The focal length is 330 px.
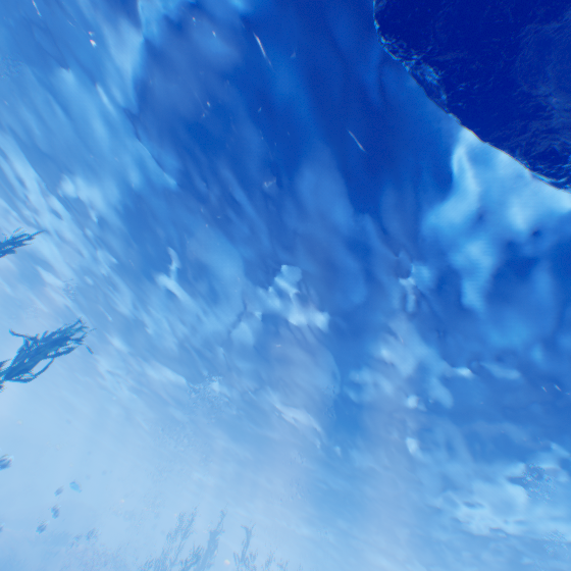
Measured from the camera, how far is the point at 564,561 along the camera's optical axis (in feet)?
53.9

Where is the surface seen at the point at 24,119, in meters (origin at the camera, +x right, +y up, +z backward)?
(-10.33, 6.58, -12.80)

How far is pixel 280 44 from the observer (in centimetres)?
747

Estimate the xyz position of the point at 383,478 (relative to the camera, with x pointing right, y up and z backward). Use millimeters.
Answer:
(5654, -11068, -19067)

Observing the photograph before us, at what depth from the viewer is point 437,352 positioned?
11.4 meters

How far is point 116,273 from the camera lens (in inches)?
681

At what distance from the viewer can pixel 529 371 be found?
10301 millimetres

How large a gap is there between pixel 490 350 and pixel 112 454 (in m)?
61.0

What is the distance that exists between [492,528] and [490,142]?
20362mm

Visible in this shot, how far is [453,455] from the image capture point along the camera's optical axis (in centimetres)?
1481

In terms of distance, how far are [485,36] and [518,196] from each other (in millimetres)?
3743

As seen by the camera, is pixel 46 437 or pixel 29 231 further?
pixel 46 437

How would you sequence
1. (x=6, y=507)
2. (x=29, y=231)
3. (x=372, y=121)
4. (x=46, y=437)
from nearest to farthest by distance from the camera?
1. (x=372, y=121)
2. (x=29, y=231)
3. (x=6, y=507)
4. (x=46, y=437)

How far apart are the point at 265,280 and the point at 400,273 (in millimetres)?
5127

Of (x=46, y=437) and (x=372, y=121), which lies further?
(x=46, y=437)

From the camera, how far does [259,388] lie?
61.1 ft

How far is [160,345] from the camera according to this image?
20525mm

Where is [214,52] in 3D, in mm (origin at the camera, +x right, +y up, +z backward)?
(-1818, 5987, -8197)

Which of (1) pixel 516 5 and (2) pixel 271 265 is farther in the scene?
(2) pixel 271 265

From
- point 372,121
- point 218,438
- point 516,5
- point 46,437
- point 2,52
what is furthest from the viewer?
point 46,437

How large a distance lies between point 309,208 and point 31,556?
109 feet

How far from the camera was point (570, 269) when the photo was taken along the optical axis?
794cm

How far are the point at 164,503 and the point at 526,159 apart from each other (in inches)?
3047
